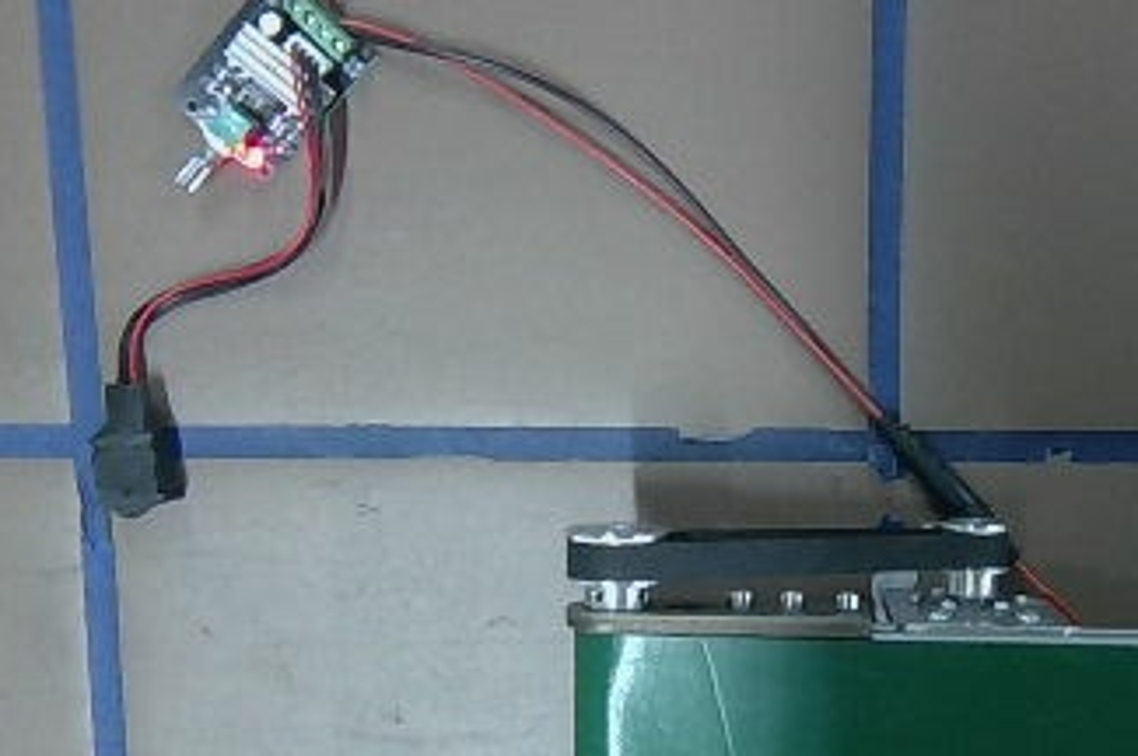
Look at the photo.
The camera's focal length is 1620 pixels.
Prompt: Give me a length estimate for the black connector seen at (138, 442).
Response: Roughly 4 cm.

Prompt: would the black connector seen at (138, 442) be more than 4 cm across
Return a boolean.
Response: false

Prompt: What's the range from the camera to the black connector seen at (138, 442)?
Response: 47 cm, roughly.

